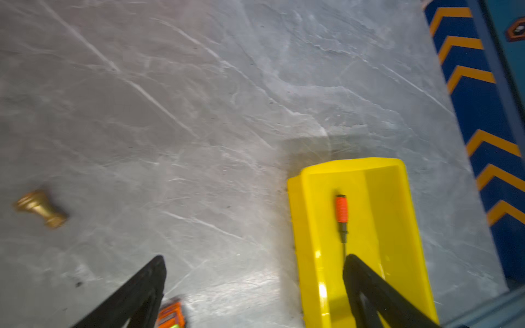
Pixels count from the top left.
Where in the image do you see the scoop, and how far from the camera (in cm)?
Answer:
No scoop in view, so I can't say.
Is a brass knob in the frame? (yes/no)
Answer:
Yes.
